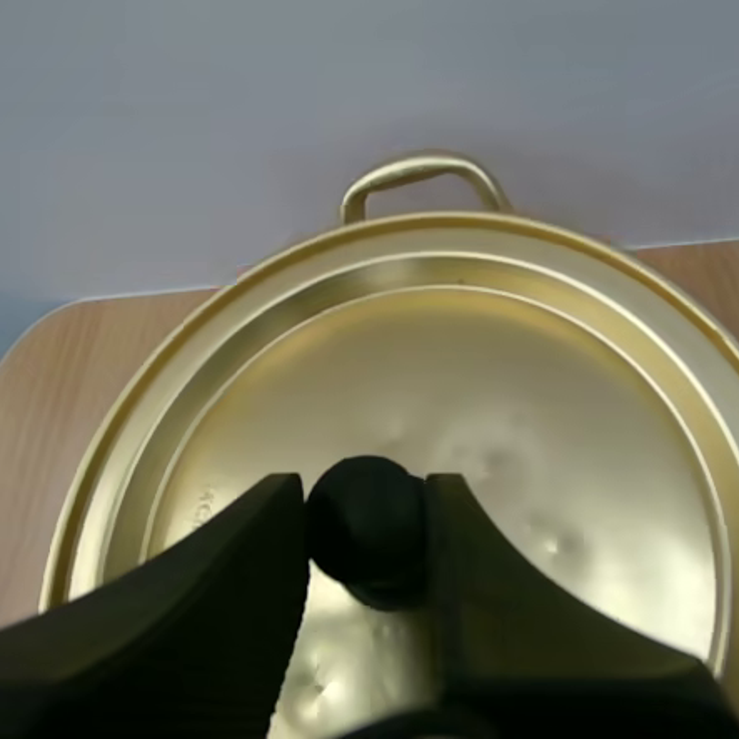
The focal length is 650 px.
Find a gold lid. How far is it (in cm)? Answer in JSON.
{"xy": [558, 439], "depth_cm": 16.4}
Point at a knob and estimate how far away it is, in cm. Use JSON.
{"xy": [367, 541], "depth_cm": 11.6}
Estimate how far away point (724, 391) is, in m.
0.156
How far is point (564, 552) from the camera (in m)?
0.152
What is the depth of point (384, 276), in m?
0.193
